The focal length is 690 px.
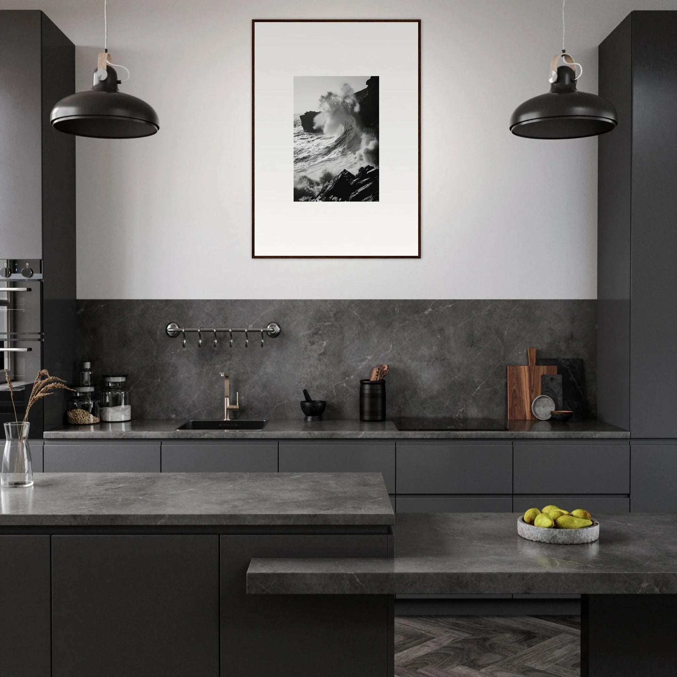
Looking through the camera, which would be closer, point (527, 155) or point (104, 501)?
point (104, 501)

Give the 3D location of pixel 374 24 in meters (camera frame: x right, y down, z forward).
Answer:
(0.24, -2.07, 4.55)

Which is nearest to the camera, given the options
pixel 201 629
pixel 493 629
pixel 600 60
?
pixel 201 629

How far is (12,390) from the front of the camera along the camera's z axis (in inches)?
153

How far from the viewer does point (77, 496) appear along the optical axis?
2279mm

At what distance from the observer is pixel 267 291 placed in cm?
458

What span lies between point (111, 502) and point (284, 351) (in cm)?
243

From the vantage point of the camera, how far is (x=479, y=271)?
4574 millimetres

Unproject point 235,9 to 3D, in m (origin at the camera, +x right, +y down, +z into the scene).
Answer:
(-0.68, -2.18, 4.55)

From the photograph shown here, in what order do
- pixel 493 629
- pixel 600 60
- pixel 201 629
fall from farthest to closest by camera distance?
1. pixel 600 60
2. pixel 493 629
3. pixel 201 629

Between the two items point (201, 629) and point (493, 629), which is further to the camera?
point (493, 629)

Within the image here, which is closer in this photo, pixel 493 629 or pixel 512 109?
pixel 493 629

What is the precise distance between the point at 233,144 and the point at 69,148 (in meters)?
1.05

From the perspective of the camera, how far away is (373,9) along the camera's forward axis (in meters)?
4.55

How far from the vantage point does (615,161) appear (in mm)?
4211

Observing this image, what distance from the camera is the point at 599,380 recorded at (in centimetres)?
450

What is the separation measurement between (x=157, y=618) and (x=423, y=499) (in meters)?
2.07

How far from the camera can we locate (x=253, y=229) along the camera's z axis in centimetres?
456

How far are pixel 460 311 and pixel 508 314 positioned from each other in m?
0.32

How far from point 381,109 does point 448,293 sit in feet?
4.26

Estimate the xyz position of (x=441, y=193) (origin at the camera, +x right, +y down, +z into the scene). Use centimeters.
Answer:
(68, -96, 457)

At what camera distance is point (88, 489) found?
239 cm

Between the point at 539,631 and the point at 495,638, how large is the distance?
0.90ft
